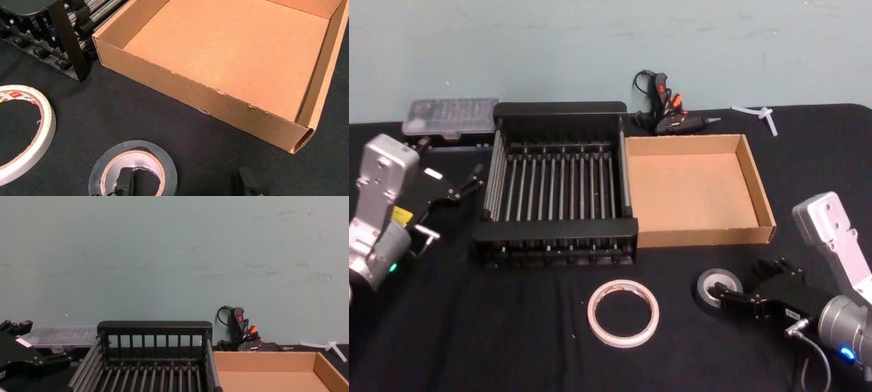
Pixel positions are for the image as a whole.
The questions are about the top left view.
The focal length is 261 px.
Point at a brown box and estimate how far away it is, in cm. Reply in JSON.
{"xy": [181, 89], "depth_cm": 22.7}
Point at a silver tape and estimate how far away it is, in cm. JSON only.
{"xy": [169, 182], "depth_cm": 18.4}
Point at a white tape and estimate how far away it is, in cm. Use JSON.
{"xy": [3, 132], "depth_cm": 22.3}
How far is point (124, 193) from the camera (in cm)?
15.9
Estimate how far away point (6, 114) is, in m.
0.234
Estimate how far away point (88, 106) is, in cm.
23.9
